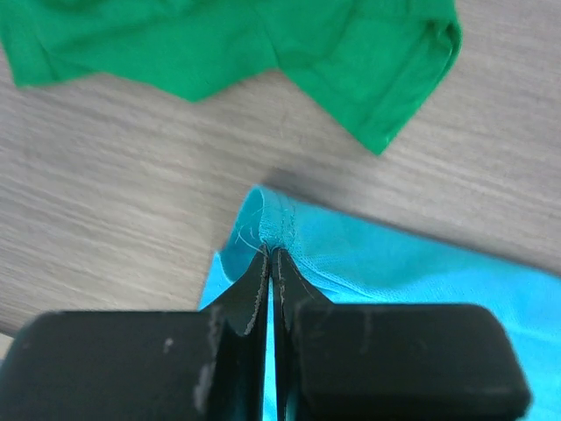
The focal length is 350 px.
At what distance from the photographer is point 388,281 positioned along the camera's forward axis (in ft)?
0.69

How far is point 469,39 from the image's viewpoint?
0.605 feet

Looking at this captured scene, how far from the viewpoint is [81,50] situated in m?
0.18

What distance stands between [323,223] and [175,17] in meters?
0.13

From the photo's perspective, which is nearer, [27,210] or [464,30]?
[464,30]

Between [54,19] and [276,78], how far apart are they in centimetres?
11.7

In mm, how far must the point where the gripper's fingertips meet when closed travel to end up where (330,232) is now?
66

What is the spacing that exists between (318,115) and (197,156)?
7.7 centimetres

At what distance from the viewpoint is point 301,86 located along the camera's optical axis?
0.19 metres

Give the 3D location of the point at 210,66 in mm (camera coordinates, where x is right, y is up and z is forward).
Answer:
(-38, 78, 183)

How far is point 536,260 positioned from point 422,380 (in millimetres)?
229

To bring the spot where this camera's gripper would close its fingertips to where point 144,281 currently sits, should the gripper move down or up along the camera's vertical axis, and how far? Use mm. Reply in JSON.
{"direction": "down", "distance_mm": 29}

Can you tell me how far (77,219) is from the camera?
0.737ft

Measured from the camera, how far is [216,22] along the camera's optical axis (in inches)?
6.69

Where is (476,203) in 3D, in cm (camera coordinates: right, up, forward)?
(11.6, 0.5, 20.3)

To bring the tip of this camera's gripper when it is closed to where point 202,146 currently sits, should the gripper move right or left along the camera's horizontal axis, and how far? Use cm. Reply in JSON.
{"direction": "left", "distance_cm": 4.4}

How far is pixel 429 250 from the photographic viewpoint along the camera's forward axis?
0.21 meters

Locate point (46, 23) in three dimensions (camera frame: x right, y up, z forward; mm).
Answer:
(-121, 97, 175)

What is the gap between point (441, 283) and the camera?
0.678 feet

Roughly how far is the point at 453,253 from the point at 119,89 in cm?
22.3

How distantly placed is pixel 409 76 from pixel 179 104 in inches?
5.21

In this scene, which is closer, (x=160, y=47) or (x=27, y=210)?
(x=160, y=47)

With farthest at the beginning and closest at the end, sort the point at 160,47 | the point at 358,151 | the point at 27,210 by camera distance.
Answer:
the point at 27,210, the point at 358,151, the point at 160,47

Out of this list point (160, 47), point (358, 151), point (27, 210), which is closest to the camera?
point (160, 47)

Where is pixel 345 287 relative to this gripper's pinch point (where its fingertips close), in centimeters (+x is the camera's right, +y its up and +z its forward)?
(4.3, -2.8, 6.4)

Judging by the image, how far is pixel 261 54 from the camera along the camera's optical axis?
177 mm
